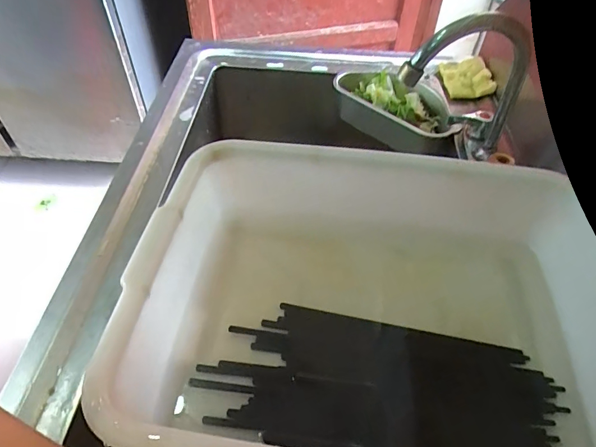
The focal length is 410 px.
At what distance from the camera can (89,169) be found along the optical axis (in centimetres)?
156.0

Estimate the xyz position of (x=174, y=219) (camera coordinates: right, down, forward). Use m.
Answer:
(-0.115, -0.003, 0.380)

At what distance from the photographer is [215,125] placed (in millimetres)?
772

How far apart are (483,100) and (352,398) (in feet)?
1.777

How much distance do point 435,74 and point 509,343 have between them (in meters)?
0.491

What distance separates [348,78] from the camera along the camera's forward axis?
2.379ft

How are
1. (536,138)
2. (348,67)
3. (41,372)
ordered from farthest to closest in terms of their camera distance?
1. (348,67)
2. (536,138)
3. (41,372)

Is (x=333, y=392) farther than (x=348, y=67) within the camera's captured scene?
No

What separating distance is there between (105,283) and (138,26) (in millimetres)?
822

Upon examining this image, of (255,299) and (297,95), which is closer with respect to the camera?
(255,299)

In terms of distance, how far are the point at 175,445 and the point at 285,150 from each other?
28.6cm

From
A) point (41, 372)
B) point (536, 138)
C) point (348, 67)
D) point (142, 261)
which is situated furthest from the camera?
point (348, 67)

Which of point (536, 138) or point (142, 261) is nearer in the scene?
point (142, 261)

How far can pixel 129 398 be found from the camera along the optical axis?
326 millimetres

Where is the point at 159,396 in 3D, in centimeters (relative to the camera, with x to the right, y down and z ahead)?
(-11.7, 14.5, 34.5)

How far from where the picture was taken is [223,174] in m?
0.432

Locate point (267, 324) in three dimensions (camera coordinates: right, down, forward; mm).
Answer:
(-29, 99, 403)

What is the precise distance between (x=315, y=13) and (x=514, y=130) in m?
0.976

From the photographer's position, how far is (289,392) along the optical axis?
1.174ft

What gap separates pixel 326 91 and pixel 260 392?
0.574 metres

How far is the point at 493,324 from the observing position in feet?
1.334

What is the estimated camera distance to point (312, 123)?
85.7 cm

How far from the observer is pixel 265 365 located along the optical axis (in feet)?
1.240
